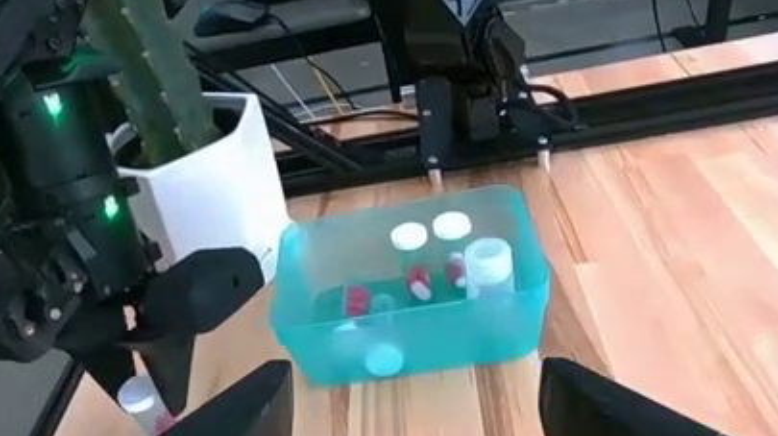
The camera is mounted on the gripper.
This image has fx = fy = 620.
[request] When the wrist drifts left in the image from above the bottle at column 143, row 402, is it going away from or toward the white cap at column 412, row 231?
[reply] away from
[request] Between saying the bottle at column 143, row 402 is on the photo's right and saying it is on the photo's left, which is the mistake, the first or the second?
[reply] the first
[request] Someone behind the camera has a finger on the white cap at column 412, row 231. Should I tell them to slide it left or right to reach the cactus?
[reply] left
[request] Would shifting the gripper to the right, as the camera sees it, shrink its sideways misalignment with the cactus?
[reply] no
